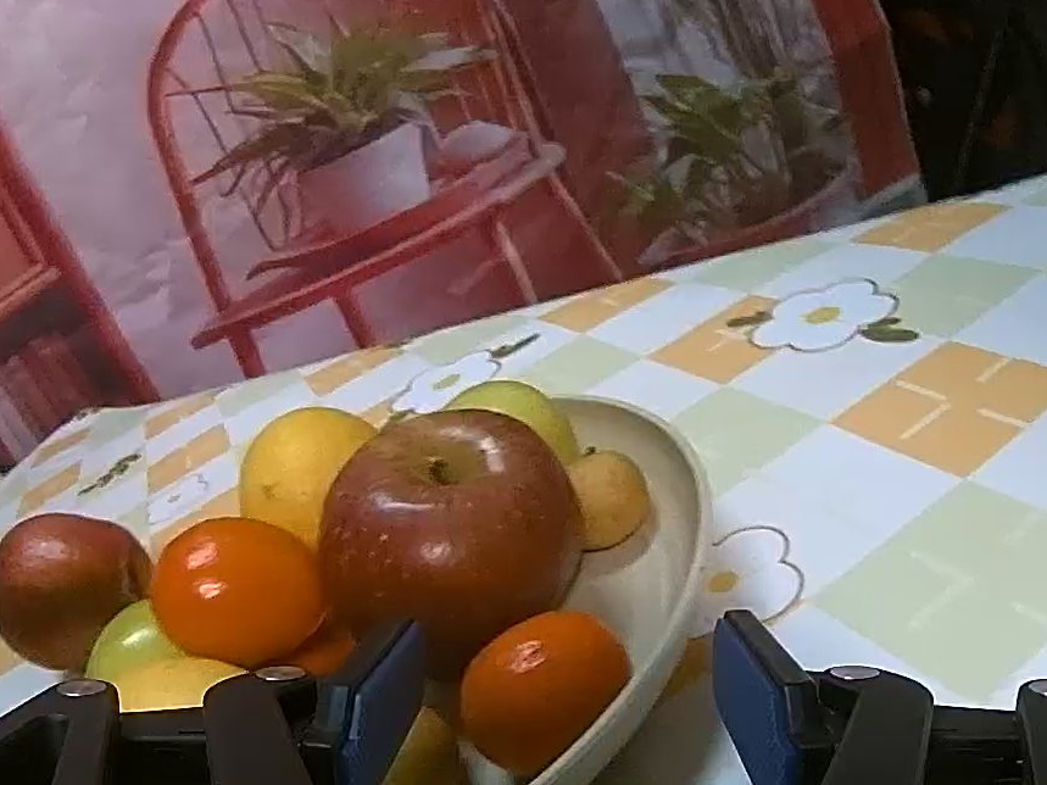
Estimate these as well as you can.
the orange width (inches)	1.0
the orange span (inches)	1.4
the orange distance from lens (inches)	6.6
